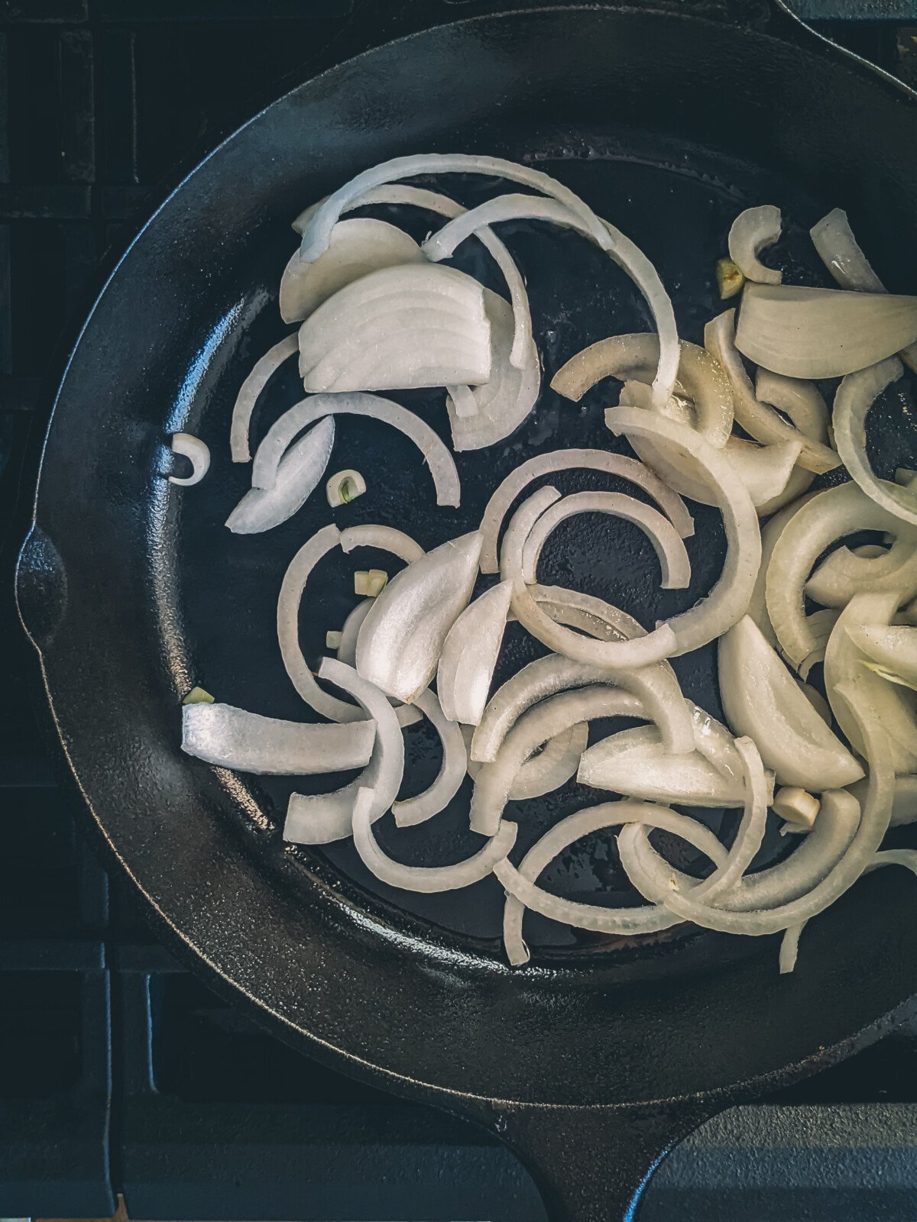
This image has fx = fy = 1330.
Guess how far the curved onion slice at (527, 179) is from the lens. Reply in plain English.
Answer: The estimated depth of the curved onion slice at (527, 179) from the camera is 32.9 centimeters.
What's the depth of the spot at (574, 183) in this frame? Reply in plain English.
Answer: Looking through the camera, the spot at (574, 183) is about 33.9 centimeters away.
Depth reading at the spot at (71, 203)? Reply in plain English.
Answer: Relative to the camera, the spot at (71, 203) sits at a depth of 32.7 centimeters.
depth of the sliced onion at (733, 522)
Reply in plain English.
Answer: The sliced onion at (733, 522) is at a depth of 32.7 centimeters.
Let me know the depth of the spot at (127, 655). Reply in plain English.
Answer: From the lens, the spot at (127, 655) is about 33.8 centimeters away.
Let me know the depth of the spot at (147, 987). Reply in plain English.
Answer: The distance from the camera to the spot at (147, 987) is 33.7 centimeters.
